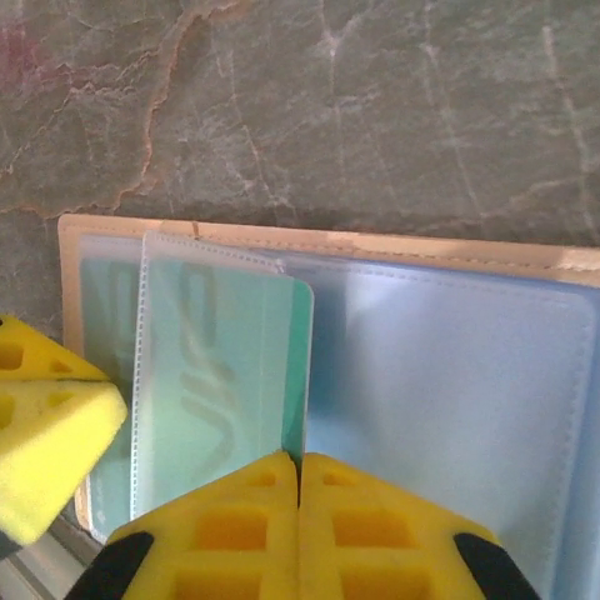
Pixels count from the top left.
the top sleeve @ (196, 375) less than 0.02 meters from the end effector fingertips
no
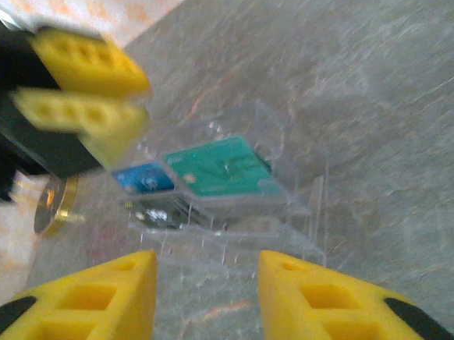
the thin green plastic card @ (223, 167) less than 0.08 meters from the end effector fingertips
no
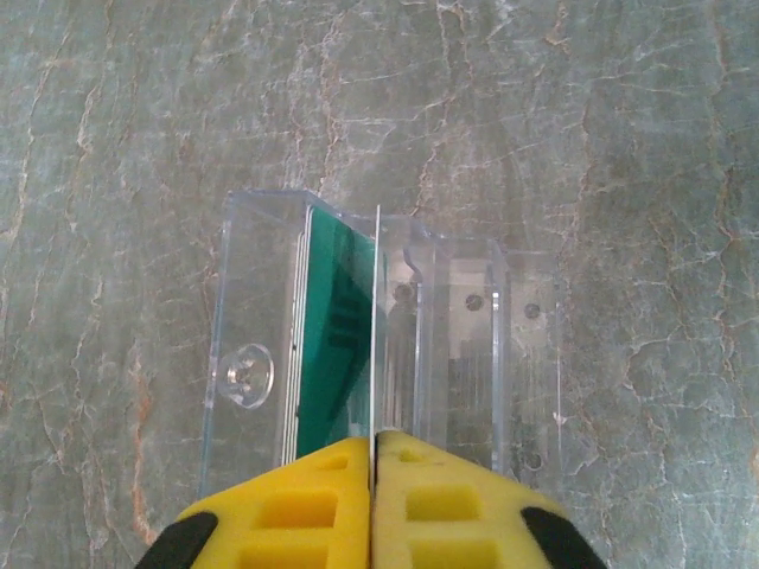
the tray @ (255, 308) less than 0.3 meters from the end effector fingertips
yes
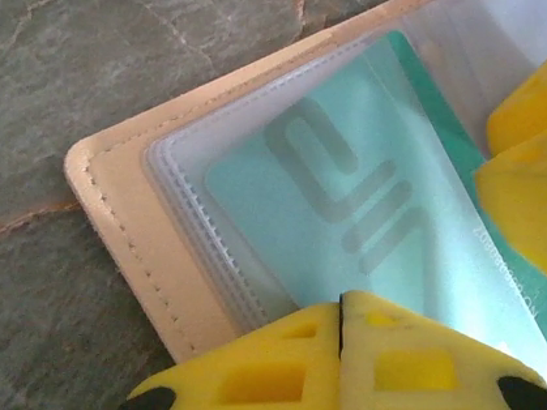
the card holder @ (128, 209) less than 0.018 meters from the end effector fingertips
no
